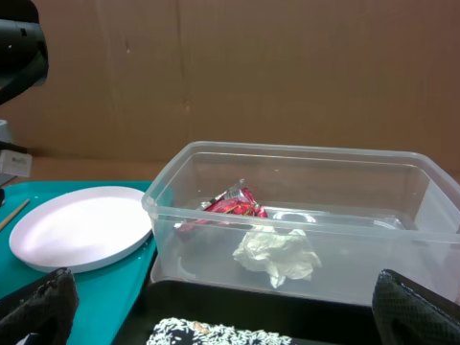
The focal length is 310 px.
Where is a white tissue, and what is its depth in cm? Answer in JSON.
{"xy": [278, 254], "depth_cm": 29.5}
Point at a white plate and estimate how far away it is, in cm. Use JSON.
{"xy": [80, 233], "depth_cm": 41.6}
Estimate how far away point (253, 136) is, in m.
0.61
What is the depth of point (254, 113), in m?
0.59
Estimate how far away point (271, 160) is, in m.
0.44
